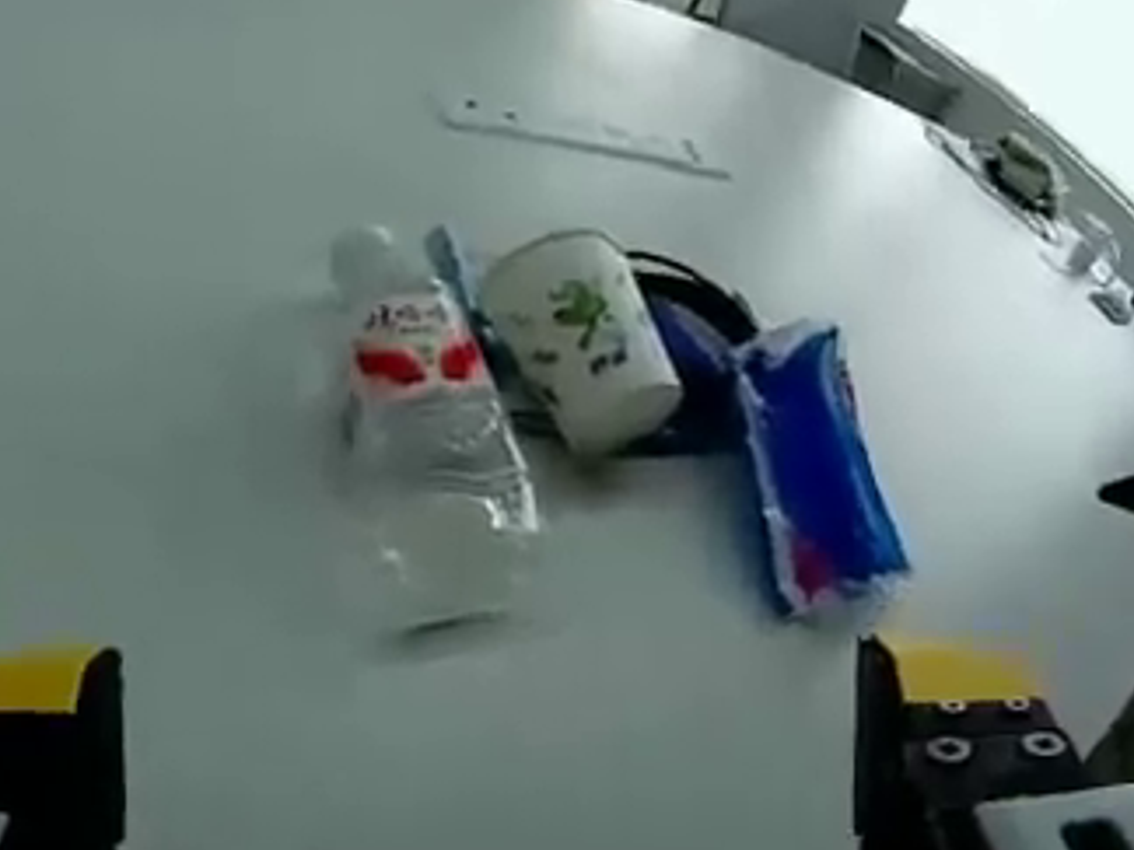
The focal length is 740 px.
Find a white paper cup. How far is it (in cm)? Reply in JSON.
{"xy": [565, 302], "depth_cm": 30.0}
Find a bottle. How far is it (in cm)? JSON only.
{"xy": [442, 484], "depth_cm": 28.5}
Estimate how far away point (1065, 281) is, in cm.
99.9
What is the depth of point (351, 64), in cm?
56.4
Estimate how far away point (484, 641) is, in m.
0.245
